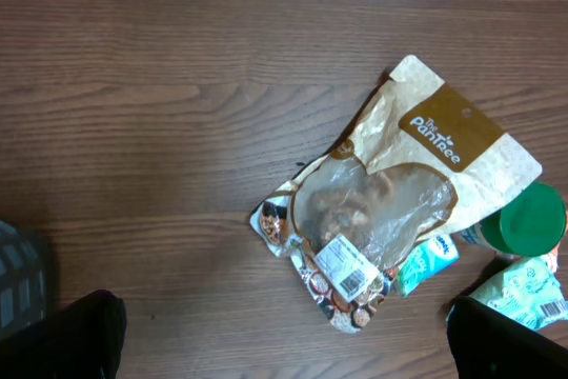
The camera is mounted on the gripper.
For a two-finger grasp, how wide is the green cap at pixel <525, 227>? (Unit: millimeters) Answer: Around 68 millimeters.
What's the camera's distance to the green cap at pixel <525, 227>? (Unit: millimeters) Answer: Around 287 millimeters.
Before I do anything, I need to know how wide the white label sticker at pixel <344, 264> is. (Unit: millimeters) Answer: Around 48 millimeters.
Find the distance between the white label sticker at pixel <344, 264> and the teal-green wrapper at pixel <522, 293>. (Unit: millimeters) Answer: Around 203 millimeters.
